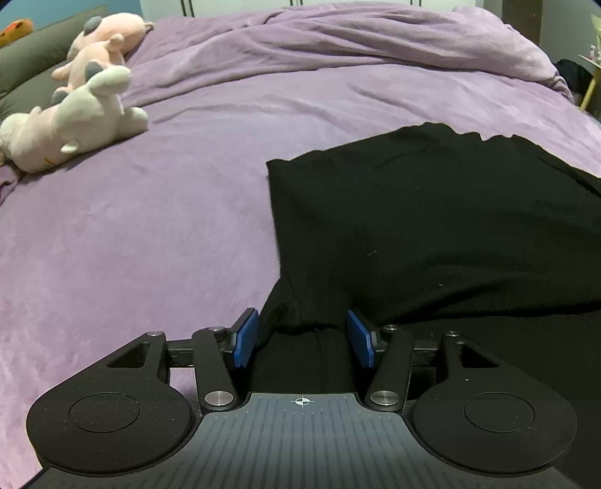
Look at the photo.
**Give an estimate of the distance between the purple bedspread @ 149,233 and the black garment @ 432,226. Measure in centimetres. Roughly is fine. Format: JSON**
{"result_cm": 23}

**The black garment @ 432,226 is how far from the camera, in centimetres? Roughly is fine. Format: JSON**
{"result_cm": 17}

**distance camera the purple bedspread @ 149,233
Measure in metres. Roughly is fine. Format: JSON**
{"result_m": 0.23}

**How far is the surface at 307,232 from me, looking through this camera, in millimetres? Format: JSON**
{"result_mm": 190}

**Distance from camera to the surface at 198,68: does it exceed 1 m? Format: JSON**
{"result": false}

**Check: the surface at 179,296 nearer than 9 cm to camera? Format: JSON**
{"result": false}

